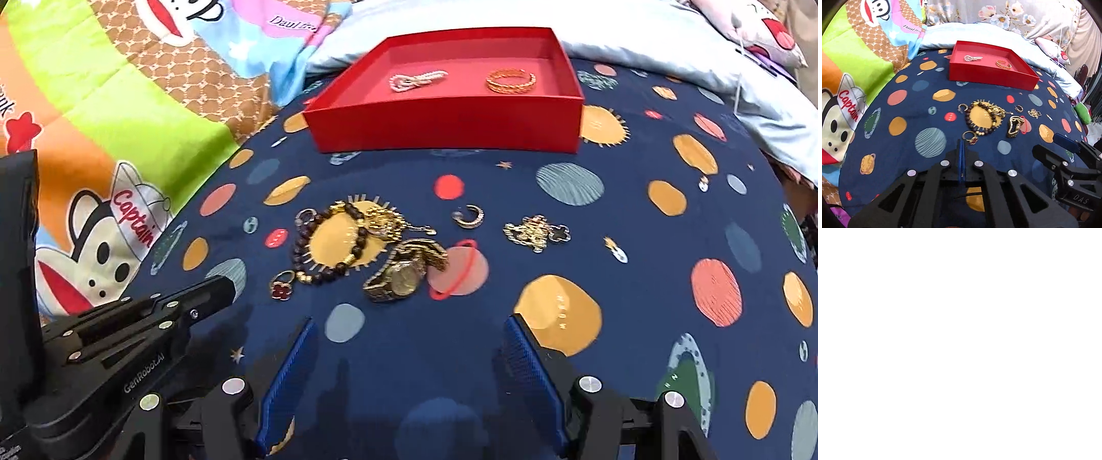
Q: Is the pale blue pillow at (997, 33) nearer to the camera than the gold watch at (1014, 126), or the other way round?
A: the gold watch
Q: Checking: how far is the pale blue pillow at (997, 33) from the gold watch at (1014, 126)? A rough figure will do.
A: 99 centimeters
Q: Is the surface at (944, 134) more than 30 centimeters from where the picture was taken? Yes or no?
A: no
